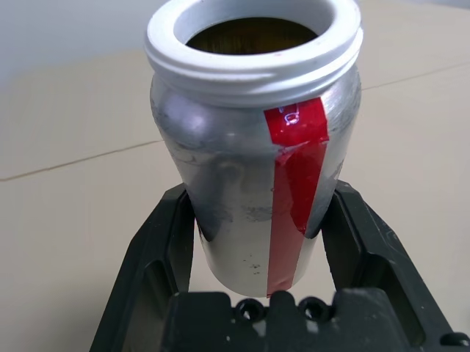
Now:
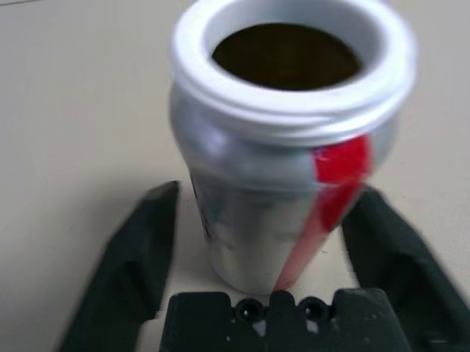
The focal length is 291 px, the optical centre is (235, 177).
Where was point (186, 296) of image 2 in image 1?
on the gripper
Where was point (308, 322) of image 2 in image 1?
on the gripper
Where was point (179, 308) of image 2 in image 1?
on the gripper
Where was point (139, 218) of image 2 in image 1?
on the gripper
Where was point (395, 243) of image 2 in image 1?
on the gripper
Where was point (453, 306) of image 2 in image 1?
on the gripper
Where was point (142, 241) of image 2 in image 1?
on the gripper
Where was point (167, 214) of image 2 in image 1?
on the gripper
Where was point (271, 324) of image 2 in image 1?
on the gripper
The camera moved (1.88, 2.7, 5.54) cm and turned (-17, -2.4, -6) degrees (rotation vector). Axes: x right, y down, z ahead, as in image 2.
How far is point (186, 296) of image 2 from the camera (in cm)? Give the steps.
Same point in image 1: it moves with the camera, so can't triangulate
Depth ≈ 6.9 cm
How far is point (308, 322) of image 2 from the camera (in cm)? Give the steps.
Same point in image 1: it moves with the camera, so can't triangulate
Depth ≈ 6.3 cm
